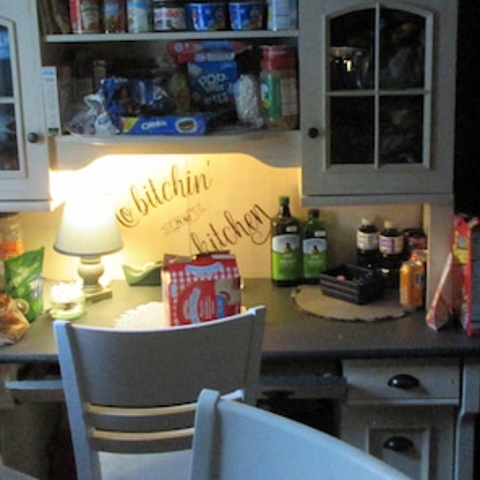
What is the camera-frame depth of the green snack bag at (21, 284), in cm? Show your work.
Edge pixels: (30, 249), (30, 322)
Physical span across the line of sight ≈ 19.6 cm
Apparent span = 322 − 249 = 73 px
Focal length ≈ 730 px
Depth = focal length × physical span / apparent span = 730 × 19.6 / 73 = 196.0 cm
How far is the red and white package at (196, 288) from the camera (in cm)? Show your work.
Edge pixels: (161, 287), (241, 287)
Physical span across the line of sight ≈ 20.3 cm
Apparent span = 241 − 161 = 80 px
Depth = focal length × physical span / apparent span = 730 × 20.3 / 80 = 185.2 cm
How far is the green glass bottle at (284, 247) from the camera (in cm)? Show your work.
Edge pixels: (286, 196), (286, 287)
Physical span across the line of sight ≈ 27.0 cm
Apparent span = 287 − 196 = 91 px
Depth = focal length × physical span / apparent span = 730 × 27.0 / 91 = 216.6 cm
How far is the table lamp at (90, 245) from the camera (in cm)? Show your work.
Edge pixels: (109, 200), (85, 300)
Physical span across the line of sight ≈ 29.0 cm
Apparent span = √((109 − 85)² + (300 − 200)²) = 103 px
Depth = focal length × physical span / apparent span = 730 × 29.0 / 103 = 205.5 cm
